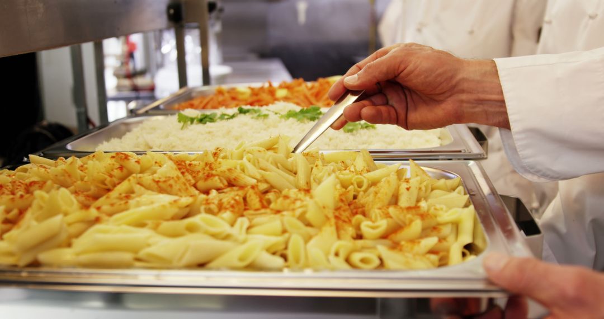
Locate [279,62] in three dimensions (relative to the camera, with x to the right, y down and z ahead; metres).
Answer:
(-0.22, -0.93, 5.08)

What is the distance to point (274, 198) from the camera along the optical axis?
1011mm

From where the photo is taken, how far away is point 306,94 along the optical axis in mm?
2363

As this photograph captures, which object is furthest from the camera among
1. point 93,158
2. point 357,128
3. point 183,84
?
point 183,84

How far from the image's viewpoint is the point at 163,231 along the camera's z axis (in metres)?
0.85

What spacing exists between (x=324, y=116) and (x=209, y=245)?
58 centimetres

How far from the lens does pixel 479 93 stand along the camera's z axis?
1227 mm

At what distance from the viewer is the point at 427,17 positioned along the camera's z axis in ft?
9.92

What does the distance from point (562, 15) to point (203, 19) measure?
5.15 ft

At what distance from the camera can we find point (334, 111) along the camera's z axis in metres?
1.30

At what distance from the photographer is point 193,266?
0.80 meters

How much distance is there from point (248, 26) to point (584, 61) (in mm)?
4576

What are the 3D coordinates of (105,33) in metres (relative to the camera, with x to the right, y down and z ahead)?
(-0.59, -0.38, 1.60)

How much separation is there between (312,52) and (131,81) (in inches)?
73.1

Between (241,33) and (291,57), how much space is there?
568mm

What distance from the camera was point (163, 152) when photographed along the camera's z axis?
1.47m

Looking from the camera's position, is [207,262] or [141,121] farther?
[141,121]

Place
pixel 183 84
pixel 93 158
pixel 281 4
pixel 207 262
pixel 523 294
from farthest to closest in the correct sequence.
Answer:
pixel 281 4 → pixel 183 84 → pixel 93 158 → pixel 207 262 → pixel 523 294

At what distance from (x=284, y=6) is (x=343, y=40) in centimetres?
68

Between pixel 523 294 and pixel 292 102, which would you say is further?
pixel 292 102

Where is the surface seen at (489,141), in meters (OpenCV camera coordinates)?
(0.91, -0.09, 2.57)

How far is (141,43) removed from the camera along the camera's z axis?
5008mm

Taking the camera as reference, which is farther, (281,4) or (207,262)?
(281,4)
